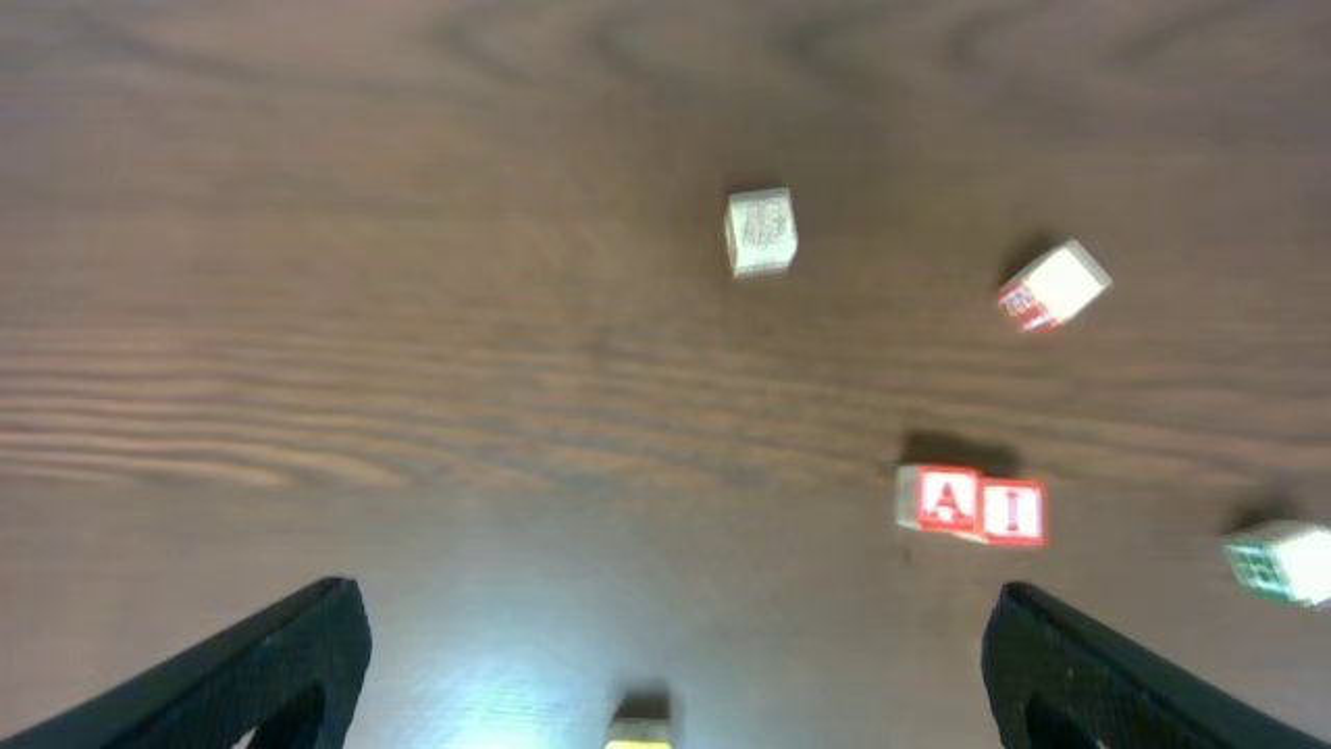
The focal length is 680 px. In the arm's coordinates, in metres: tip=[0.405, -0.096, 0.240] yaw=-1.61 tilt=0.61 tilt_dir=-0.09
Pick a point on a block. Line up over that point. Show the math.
Block: at (1277, 552)
Going straight down, the gripper lands at: (648, 516)
Error right in the image ≈ 0.300 m
Error up in the image ≈ -0.011 m
Image right, in the arm's axes = (cos(yaw), sin(yaw)) = (cos(-1.61), sin(-1.61)) = (-0.039, -0.999)
Image up, in the arm's axes = (-sin(yaw), cos(yaw)) = (0.999, -0.039)
Move = error right × image right + error up × image up = 0.300 × (-0.039, -0.999) + (-0.011) × (0.999, -0.039) = (-0.023, -0.299) m
New position = tip + move = (0.405, -0.096) + (-0.023, -0.299) = (0.382, -0.395) m
Distance to move = √((-0.023)² + (-0.299)²) = 0.300 m
Lined up before the move (within 0.02 m)? 0.300 ≥ 0.02, so no
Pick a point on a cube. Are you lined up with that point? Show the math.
Cube: at (760, 217)
Going straight down, the gripper lands at: (648, 516)
Error right in the image ≈ 0.052 m
Error up in the image ≈ 0.148 m
Image right, in the arm's axes = (cos(yaw), sin(yaw)) = (cos(-1.61), sin(-1.61)) = (-0.039, -0.999)
Image up, in the arm's axes = (-sin(yaw), cos(yaw)) = (0.999, -0.039)
Move = error right × image right + error up × image up = 0.052 × (-0.039, -0.999) + 0.148 × (0.999, -0.039) = (0.146, -0.058) m
New position = tip + move = (0.405, -0.096) + (0.146, -0.058) = (0.551, -0.154) m
Distance to move = √(0.146² + (-0.058)²) = 0.157 m
Lined up (within 0.02 m)? 0.157 ≥ 0.02, so no
